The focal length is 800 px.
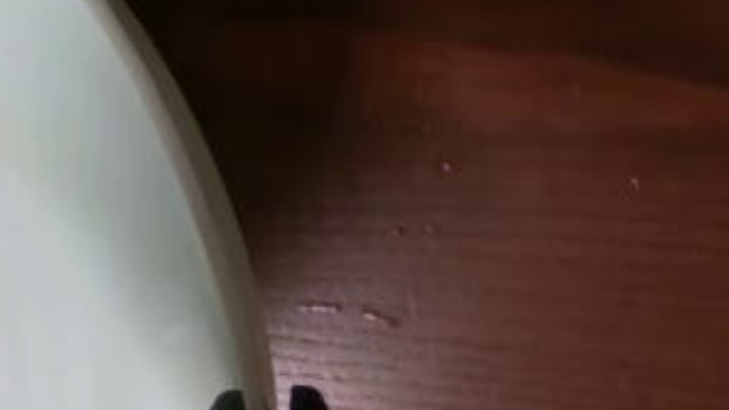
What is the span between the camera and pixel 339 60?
16.3 centimetres

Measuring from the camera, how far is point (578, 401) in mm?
180

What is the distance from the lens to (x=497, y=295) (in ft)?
0.57

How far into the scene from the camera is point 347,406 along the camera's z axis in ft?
0.60

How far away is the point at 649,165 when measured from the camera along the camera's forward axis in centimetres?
16.8

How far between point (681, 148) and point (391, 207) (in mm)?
58

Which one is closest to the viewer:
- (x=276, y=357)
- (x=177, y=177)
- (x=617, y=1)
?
(x=177, y=177)

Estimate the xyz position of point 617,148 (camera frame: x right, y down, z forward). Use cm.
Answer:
(5.0, -1.2, 16.7)

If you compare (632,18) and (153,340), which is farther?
(632,18)

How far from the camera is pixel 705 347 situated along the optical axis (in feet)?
0.58

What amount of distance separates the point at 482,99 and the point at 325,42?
3.4 centimetres

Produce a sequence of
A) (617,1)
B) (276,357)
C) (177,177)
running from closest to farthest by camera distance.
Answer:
1. (177,177)
2. (617,1)
3. (276,357)

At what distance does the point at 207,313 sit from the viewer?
11.2 cm

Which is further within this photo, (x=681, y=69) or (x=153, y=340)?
(x=681, y=69)

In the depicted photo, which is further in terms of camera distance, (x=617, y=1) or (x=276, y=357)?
(x=276, y=357)

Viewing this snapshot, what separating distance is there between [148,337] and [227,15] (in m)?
0.07

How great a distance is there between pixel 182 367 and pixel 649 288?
0.339 feet

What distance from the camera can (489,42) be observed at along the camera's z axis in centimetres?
16.2

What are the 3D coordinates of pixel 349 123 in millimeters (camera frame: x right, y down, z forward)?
(-4, -17, 166)

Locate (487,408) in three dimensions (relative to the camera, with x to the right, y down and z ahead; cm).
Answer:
(2.6, 4.4, 18.1)

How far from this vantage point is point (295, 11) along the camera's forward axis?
0.16 meters

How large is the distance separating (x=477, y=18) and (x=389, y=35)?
0.02m

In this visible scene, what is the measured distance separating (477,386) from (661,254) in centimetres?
4.7
